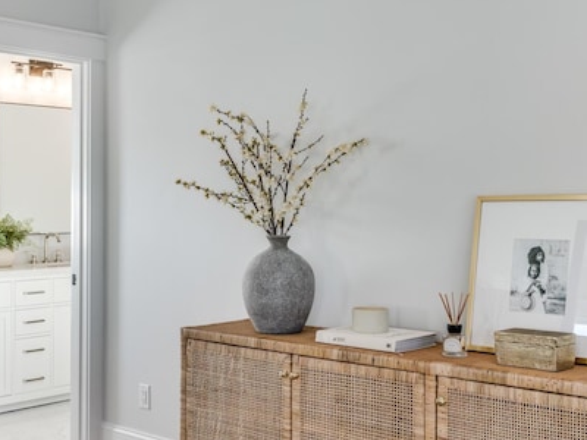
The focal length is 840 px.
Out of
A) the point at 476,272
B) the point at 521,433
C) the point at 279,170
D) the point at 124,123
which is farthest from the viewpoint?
the point at 124,123

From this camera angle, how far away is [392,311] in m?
2.98

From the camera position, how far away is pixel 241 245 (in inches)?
137

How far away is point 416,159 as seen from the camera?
2907 mm

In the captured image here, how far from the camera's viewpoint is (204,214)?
3.61m

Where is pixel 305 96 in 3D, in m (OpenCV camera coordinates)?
(0.05, -0.47, 3.23)

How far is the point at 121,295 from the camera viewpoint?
3971mm

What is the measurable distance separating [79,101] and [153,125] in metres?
0.46

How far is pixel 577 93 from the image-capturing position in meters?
2.56

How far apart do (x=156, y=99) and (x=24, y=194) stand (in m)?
2.18

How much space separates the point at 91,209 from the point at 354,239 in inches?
59.0

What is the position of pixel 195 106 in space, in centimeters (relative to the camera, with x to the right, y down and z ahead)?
(-42, -49, 364)

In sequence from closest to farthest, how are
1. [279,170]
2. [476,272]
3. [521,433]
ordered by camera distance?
[521,433] → [476,272] → [279,170]

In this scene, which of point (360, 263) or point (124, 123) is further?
point (124, 123)

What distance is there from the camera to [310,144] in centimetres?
321

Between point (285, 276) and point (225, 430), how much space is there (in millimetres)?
574

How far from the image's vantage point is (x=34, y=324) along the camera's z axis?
5.10m

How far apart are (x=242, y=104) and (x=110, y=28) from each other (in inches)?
39.1

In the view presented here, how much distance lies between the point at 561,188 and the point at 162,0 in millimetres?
2052

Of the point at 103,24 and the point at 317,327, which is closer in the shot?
the point at 317,327

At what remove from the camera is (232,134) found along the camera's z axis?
11.5 feet

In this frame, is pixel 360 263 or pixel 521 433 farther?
pixel 360 263

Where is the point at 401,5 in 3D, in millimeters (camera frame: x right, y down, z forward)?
(372, -744, 2955)
